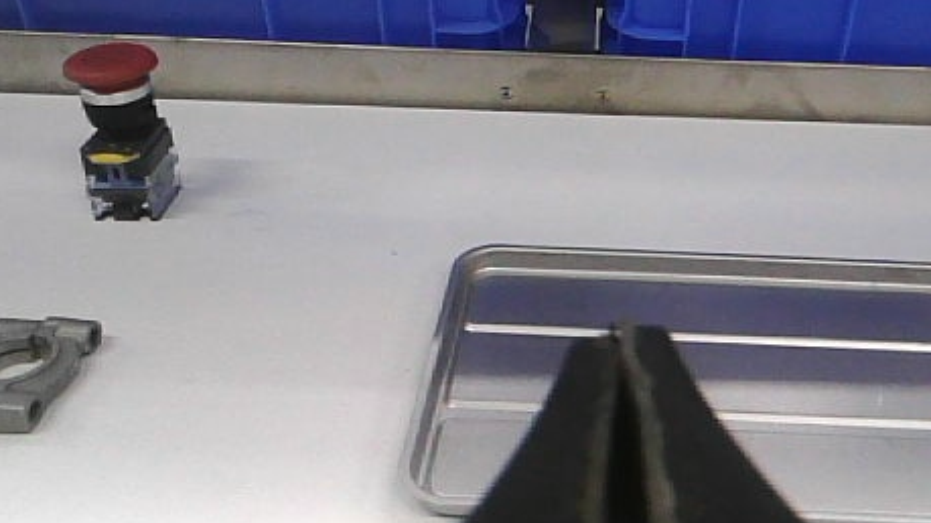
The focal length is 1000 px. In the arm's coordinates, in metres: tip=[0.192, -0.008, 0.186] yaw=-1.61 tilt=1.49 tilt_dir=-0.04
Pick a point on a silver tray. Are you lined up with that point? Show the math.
Silver tray: pixel (889, 392)
Going straight down, the gripper lands: below the picture
Offset right in the picture ~ 0.105 m
Offset up in the picture ~ 0.212 m
Picture right, in the arm's axes = (cos(yaw), sin(yaw)) = (cos(-1.61), sin(-1.61)) = (-0.039, -0.999)
Picture up, in the arm's axes = (-sin(yaw), cos(yaw)) = (0.999, -0.039)
Move = offset right * picture right + offset up * picture up = 0.105 * (-0.039, -0.999) + 0.212 * (0.999, -0.039) = (0.208, -0.113) m
Target = tip + move = (0.192, -0.008) + (0.208, -0.113) = (0.400, -0.121) m
Length of the move = sqrt(0.208**2 + (-0.113)**2) = 0.237 m
Lined up (within 0.02 m)? 0.237 >= 0.02, so no
